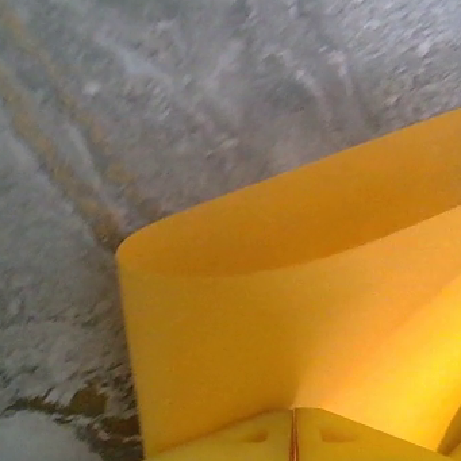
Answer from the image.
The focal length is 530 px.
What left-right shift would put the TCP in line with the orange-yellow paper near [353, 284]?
1.1 cm right

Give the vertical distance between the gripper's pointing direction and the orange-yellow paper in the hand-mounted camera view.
2.1 cm up

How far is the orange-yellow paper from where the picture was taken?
Roughly 9.8 cm

